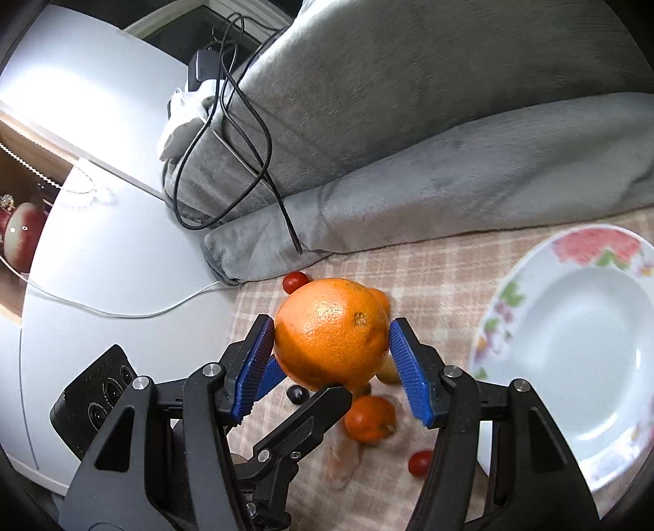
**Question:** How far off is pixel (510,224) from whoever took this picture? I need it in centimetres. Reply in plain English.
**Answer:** Measured from the camera, pixel (510,224) is 16.1 cm away.

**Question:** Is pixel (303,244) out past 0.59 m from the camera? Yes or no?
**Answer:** No.

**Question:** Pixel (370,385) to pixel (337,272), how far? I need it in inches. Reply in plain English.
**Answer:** The Euclidean distance from pixel (370,385) to pixel (337,272) measures 5.2 in.

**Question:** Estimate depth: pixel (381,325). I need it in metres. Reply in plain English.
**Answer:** Pixel (381,325) appears at a camera distance of 0.116 m.

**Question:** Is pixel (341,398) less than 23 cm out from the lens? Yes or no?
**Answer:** Yes.

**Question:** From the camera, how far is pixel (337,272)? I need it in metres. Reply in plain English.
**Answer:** The camera sees pixel (337,272) at a depth of 0.289 m.

